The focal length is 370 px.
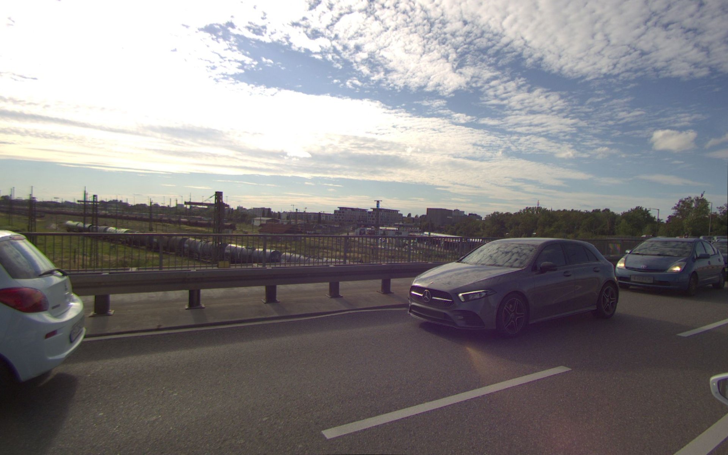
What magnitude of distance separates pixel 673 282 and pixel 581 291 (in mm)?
5284

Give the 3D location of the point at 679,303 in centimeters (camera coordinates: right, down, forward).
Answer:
(680, 153, 812)

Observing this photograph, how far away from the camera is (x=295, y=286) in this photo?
26.6 ft

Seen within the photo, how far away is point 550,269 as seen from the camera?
614cm

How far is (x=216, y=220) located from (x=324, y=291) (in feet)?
66.8

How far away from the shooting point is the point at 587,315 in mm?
6849

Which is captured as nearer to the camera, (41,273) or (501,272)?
(41,273)

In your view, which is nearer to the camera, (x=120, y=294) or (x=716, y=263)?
(x=120, y=294)

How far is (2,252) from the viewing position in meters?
3.08

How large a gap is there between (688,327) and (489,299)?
3524mm

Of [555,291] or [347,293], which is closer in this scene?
[555,291]

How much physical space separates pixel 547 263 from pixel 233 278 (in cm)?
518

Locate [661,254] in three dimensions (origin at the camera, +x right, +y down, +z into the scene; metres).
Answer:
(8.04, 0.65, 10.20)

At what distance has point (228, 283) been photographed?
6.43 metres

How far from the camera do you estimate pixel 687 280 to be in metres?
9.91

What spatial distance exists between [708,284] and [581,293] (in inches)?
332

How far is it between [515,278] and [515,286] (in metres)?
0.13

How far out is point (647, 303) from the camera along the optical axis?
795cm

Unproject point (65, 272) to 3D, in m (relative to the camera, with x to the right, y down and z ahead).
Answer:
(-3.04, 0.41, 3.77)

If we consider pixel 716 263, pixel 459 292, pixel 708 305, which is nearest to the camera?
pixel 459 292

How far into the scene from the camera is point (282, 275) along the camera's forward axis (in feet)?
22.7

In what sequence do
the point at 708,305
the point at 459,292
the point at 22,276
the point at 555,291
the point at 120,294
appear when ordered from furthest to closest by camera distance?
the point at 708,305, the point at 120,294, the point at 555,291, the point at 459,292, the point at 22,276

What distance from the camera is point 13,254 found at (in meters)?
3.18
